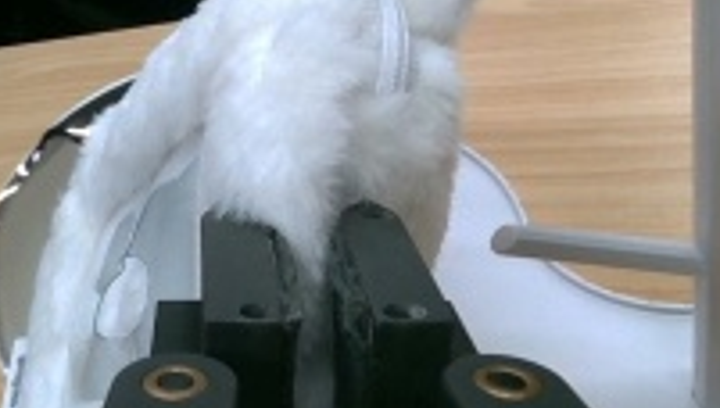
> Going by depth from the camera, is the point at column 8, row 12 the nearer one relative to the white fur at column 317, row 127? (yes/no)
no
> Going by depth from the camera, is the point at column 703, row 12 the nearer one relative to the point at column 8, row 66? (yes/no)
yes
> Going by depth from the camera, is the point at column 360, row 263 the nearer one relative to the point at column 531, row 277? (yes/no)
yes
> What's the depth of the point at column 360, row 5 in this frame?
12.2 cm
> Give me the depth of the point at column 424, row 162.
11.5 cm
